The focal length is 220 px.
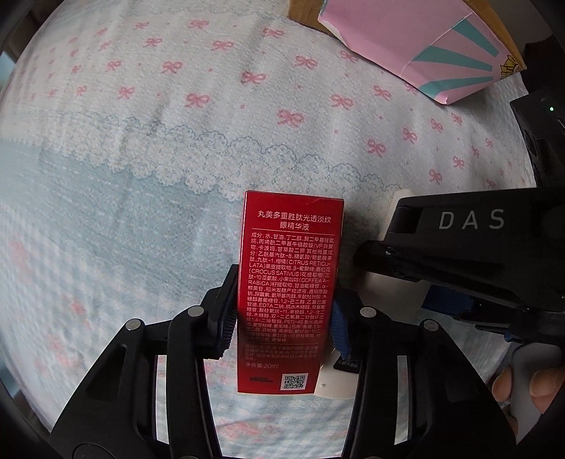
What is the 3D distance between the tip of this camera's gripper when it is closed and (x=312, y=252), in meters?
0.051

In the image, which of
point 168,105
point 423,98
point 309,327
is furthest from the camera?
point 423,98

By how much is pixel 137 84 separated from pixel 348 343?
18.5 cm

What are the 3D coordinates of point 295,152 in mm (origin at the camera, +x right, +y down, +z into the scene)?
(7, -36, 115)

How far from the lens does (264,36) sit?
0.362ft

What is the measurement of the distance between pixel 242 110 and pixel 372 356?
129mm

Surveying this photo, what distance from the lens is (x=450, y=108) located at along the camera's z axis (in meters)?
0.131

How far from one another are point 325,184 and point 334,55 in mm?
96

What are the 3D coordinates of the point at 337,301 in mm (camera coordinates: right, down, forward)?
(23, 35, 84)

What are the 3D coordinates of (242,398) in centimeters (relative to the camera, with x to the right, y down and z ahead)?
(-2.7, 12.4, 11.0)

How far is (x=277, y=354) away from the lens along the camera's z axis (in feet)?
0.273

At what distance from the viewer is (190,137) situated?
0.353ft

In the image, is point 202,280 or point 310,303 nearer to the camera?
point 310,303

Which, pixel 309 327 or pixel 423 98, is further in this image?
pixel 423 98

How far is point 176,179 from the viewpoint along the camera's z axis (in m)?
0.107

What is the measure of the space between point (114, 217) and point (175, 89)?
8.6 cm

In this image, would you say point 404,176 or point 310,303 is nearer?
point 310,303

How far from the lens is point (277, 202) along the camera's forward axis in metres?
0.082

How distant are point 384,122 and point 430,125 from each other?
49mm

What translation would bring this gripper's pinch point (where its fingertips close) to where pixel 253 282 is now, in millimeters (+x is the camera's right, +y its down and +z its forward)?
(-11, -9, -47)

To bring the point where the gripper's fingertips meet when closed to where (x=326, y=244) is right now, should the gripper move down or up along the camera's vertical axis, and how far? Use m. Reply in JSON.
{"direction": "up", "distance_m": 0.024}

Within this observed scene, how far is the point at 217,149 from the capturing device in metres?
0.110

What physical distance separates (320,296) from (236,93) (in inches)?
4.57

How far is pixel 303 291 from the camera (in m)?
0.085

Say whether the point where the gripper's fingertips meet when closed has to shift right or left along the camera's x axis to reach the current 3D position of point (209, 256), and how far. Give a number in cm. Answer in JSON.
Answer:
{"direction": "left", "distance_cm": 3.8}

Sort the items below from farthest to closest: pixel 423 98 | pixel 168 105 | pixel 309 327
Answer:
pixel 423 98
pixel 168 105
pixel 309 327

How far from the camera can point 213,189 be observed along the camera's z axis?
0.109 metres
